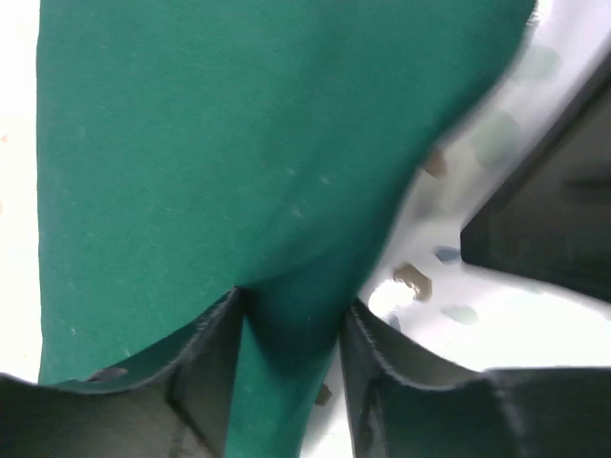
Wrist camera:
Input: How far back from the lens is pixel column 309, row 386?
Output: About 16.1 centimetres.
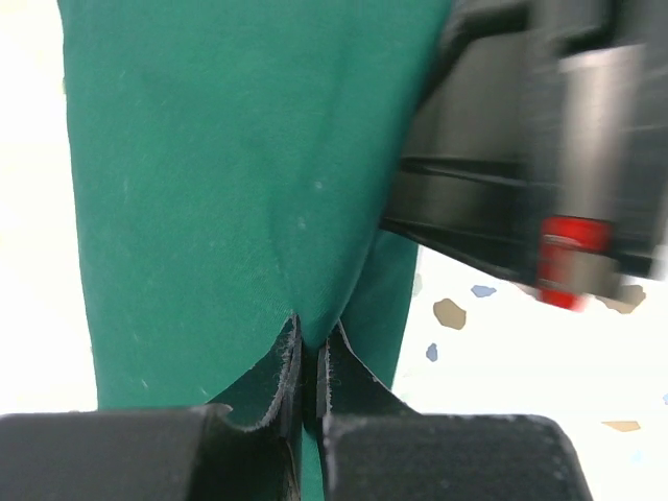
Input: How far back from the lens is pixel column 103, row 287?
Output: About 23.1 centimetres.
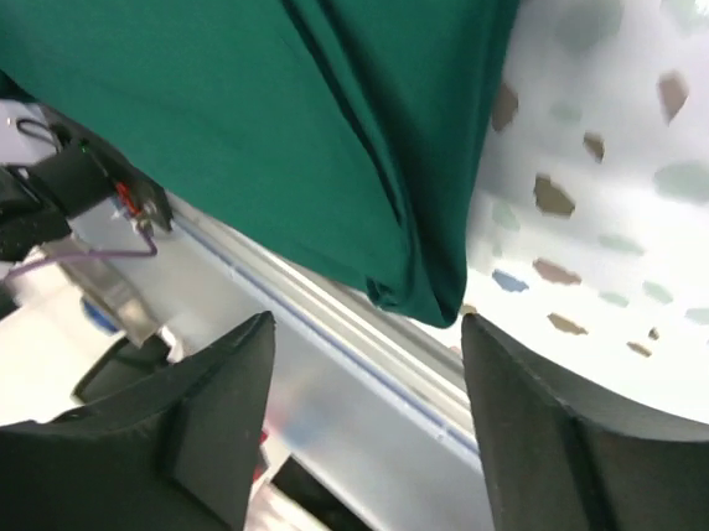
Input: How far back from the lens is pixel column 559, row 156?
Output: About 17.2 centimetres.
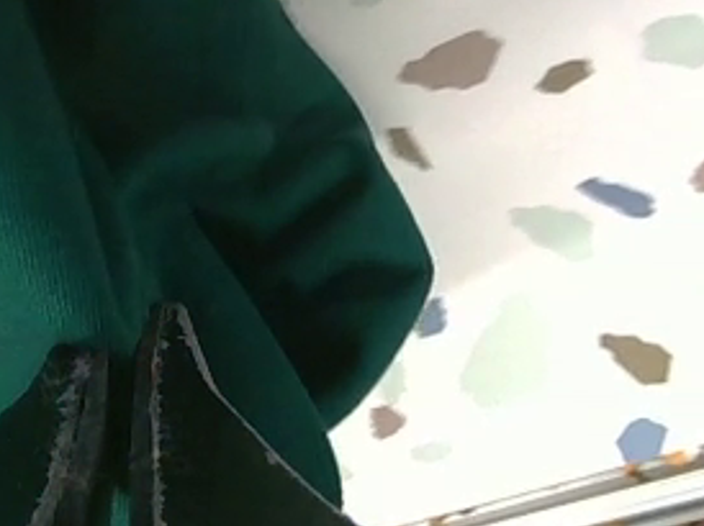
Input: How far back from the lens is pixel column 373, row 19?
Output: About 20.7 centimetres.
